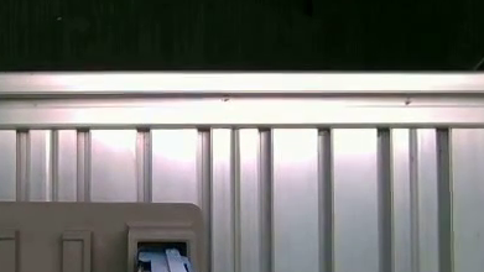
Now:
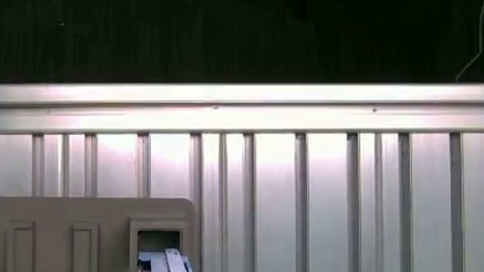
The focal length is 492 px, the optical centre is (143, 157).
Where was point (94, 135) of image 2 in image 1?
[87, 131]
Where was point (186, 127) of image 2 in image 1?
[192, 122]
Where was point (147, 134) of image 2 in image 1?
[149, 129]
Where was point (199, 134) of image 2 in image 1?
[208, 129]
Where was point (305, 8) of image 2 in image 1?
[311, 2]
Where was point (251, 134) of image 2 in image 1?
[268, 129]
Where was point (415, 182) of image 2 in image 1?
[455, 184]
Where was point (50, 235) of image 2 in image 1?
[36, 246]
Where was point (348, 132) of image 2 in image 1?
[379, 128]
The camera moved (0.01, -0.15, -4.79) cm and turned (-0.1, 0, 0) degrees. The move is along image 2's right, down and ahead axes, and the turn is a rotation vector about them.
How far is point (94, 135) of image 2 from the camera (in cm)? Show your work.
Same point in image 1: (87, 131)
Lens distortion: small
With the camera's turn undone = (87, 131) rotated by (0.1, 0, 0) degrees = (87, 130)
Disparity in x = 87 - 94 = -7 px, too small to triangulate
Estimated depth ≈ 37.1 cm
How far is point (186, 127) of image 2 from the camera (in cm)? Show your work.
Same point in image 1: (192, 122)
Lens distortion: small
With the camera's turn undone = (192, 122) rotated by (0.1, 0, 0) degrees = (192, 121)
Disparity in x = 192 - 186 = 6 px, too small to triangulate
Estimated depth ≈ 37.1 cm
